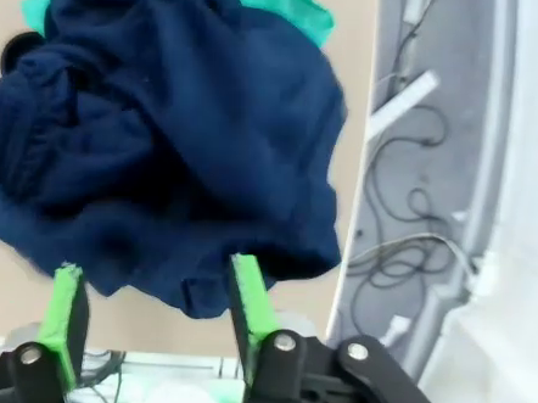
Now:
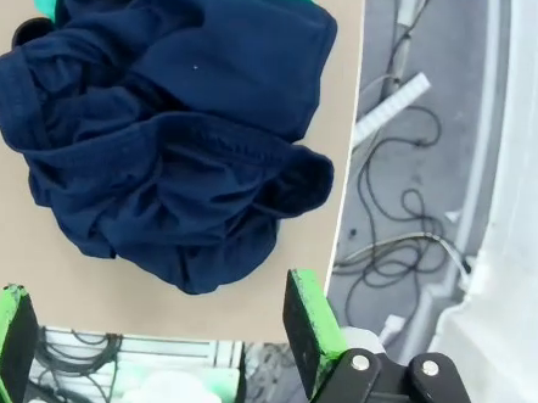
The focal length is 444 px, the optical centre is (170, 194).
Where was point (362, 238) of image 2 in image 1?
[368, 238]
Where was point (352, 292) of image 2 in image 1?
[358, 293]
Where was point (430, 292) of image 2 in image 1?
[436, 293]
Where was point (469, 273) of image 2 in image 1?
[475, 274]
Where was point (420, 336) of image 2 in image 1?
[425, 337]
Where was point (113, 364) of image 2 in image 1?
[117, 376]
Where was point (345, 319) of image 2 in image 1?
[350, 320]
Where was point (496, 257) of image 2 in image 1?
[502, 258]
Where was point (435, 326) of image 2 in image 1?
[440, 327]
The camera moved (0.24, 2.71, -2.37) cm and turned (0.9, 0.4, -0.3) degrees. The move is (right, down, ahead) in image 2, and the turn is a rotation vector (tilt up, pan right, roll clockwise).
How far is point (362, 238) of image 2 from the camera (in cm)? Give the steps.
Match in image 1: (368, 238)
Lens distortion: too large to triangulate
Depth by eye ≈ 149.8 cm
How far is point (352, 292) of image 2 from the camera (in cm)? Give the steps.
Match in image 1: (358, 293)
Lens distortion: too large to triangulate
Depth by eye ≈ 155.7 cm
